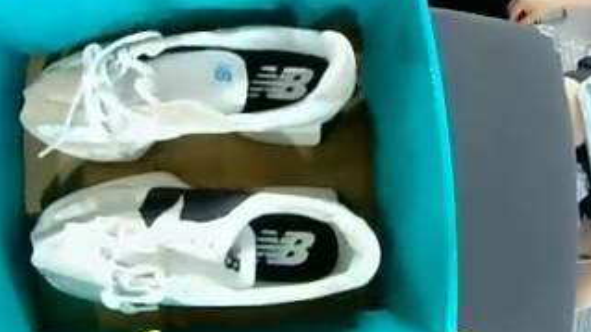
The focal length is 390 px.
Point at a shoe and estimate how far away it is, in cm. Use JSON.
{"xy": [134, 243], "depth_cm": 25.7}
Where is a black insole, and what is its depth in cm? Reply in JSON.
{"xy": [299, 251], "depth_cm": 32.2}
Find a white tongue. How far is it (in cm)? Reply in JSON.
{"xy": [208, 76], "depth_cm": 28.0}
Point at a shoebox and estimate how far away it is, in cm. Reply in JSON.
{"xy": [397, 325], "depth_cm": 31.8}
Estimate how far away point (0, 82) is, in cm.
26.9
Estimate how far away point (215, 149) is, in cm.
35.6
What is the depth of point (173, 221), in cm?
26.5
